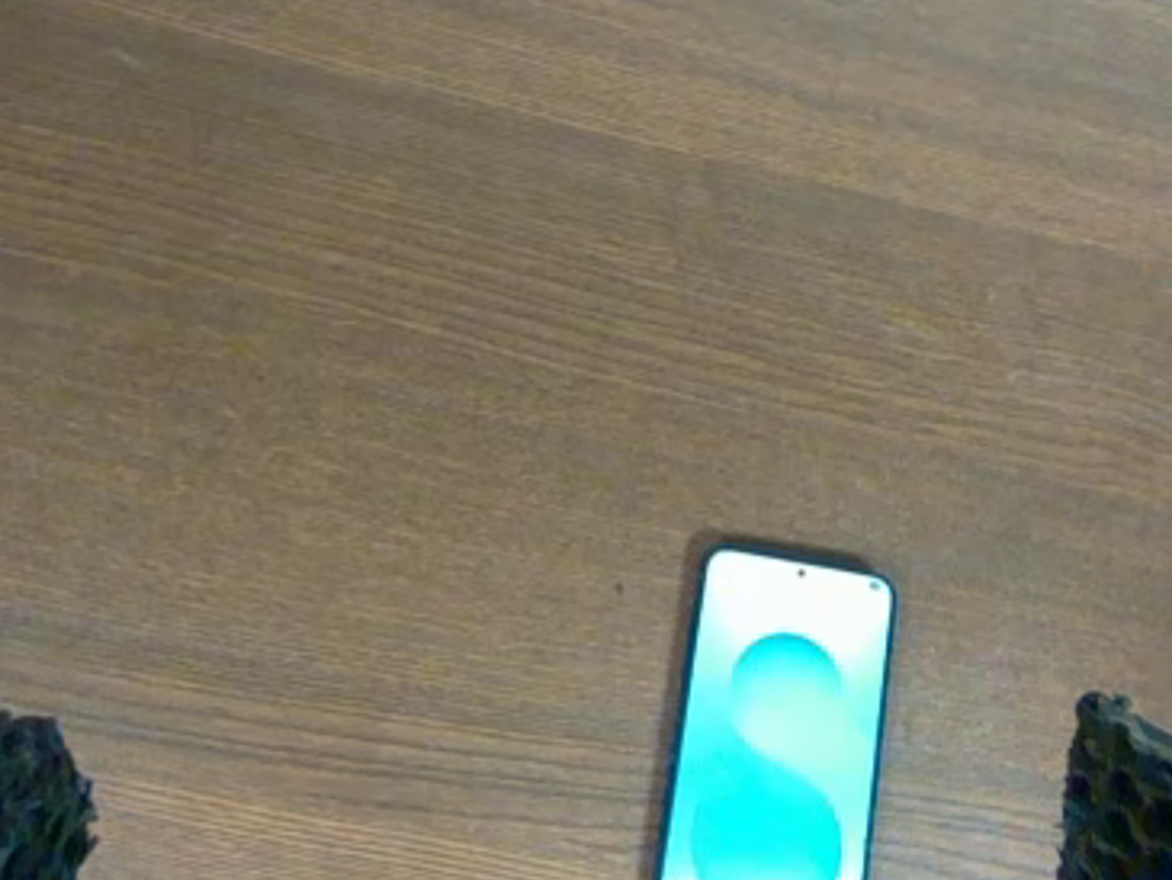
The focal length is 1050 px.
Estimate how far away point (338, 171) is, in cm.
41.8
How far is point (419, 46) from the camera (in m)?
0.435
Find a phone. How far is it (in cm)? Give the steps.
Pixel: (781, 724)
Edges: (676, 758), (874, 779)
Size in the image = sqrt((874 - 676)**2 + (779 - 758)**2) = 199 px
True size ~ 7.4 cm
Depth = focal length * true size / size in the image = 1050 * 7.4 / 199 = 39.0 cm
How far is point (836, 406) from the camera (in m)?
0.421
